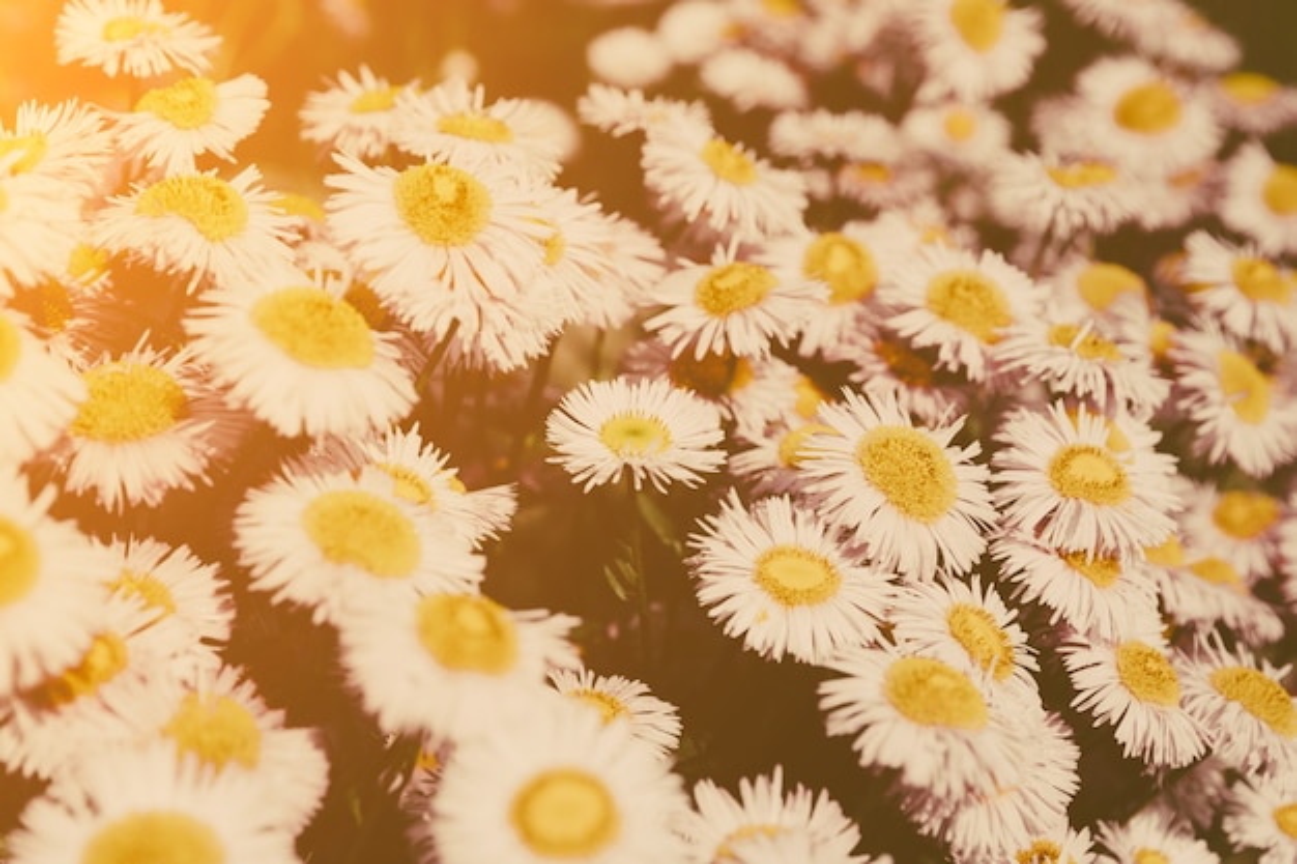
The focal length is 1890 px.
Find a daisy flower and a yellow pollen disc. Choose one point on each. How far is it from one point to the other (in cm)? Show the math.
Daisy flower: at (344, 541), depth ≈ 20.7 cm
Yellow pollen disc: at (313, 328), depth ≈ 21.6 cm
Difference across the image ≈ 2.4 cm
Depth difference = 21.6 - 20.7 = 0.9 cm
Straight-line distance = √(difference across the image² + depth difference²) = √(2.4² + 0.9²) = 2.6 cm
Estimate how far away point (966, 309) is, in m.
0.285
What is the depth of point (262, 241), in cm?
23.5
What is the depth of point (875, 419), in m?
0.257
